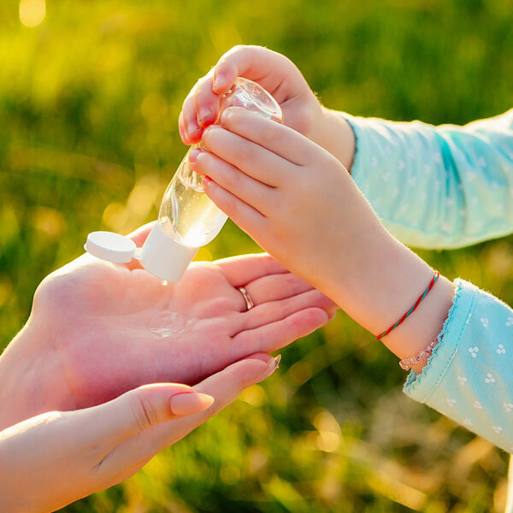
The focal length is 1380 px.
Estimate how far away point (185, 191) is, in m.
0.70
